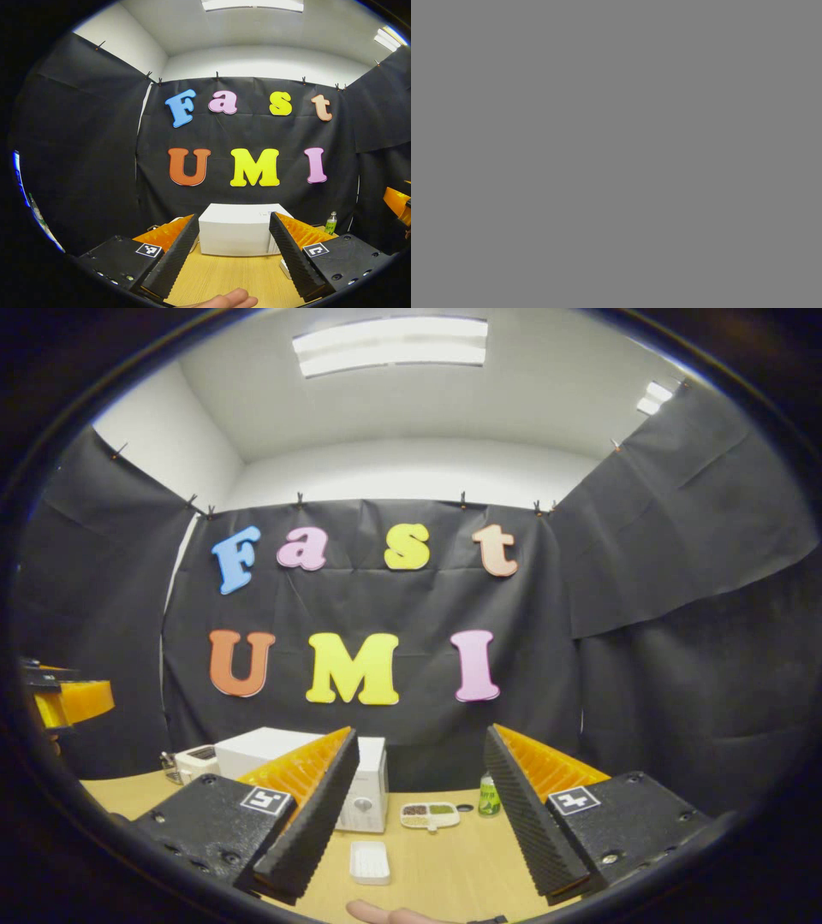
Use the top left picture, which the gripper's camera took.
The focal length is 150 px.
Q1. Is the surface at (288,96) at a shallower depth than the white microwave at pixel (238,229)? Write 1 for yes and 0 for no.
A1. 0

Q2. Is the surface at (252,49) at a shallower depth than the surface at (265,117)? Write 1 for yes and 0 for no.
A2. 0

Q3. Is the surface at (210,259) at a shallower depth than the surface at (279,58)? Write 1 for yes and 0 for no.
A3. 1

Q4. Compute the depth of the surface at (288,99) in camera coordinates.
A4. About 38 in from the camera.

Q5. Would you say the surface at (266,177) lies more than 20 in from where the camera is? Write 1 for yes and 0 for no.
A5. 1

